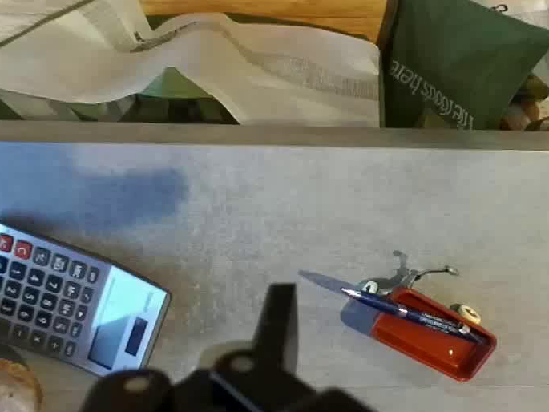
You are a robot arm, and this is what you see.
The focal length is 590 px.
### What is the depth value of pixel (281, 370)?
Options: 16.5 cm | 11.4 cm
11.4 cm

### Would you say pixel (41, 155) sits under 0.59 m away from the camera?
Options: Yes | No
Yes

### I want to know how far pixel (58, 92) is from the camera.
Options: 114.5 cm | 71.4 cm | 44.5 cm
71.4 cm

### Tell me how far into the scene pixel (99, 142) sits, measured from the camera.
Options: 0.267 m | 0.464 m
0.464 m

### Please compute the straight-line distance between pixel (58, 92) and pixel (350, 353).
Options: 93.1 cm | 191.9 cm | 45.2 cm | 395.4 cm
45.2 cm

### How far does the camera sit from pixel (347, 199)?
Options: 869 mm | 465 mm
465 mm

